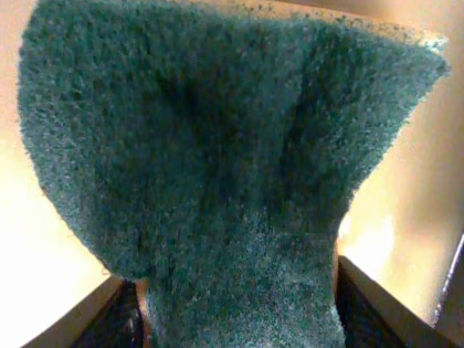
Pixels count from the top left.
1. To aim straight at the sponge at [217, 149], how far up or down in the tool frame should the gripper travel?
44 mm up
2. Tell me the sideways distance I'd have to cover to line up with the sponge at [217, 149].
4 mm to the left
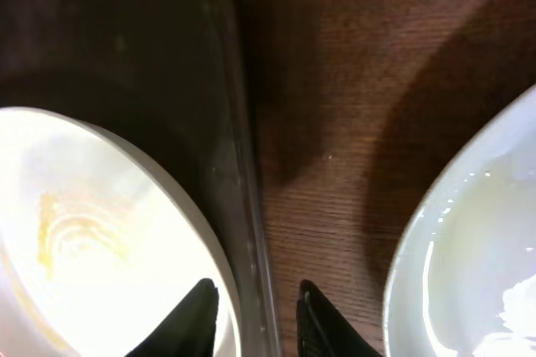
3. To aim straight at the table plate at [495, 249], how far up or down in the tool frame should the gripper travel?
11 mm up
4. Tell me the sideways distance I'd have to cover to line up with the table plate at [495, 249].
74 mm to the right
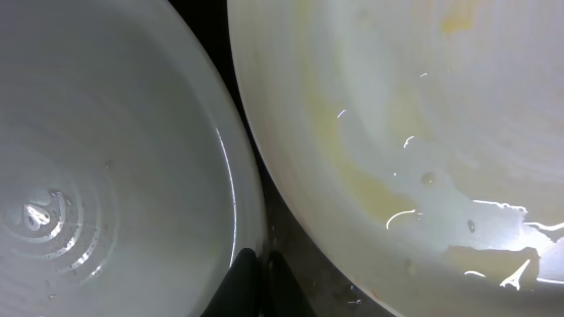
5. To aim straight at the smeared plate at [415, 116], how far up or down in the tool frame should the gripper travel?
41 mm up
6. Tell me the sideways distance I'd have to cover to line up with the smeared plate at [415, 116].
43 mm to the right
